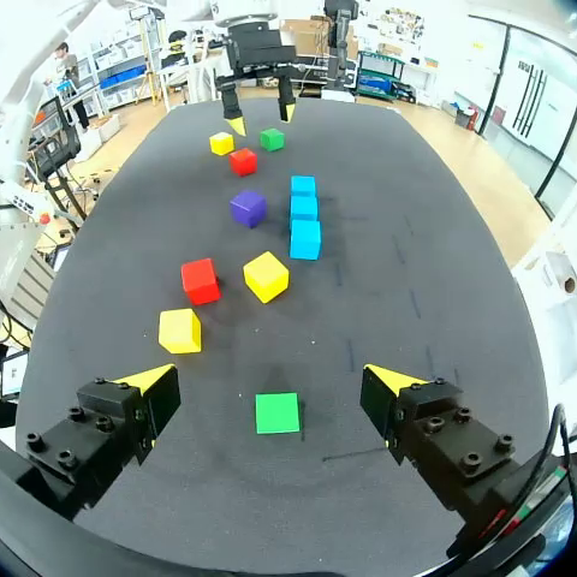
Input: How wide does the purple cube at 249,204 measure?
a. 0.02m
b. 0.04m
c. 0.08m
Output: b.
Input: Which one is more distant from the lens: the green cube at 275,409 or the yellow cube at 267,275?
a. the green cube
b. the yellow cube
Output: b.
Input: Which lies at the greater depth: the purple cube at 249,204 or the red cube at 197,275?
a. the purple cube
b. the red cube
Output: a.
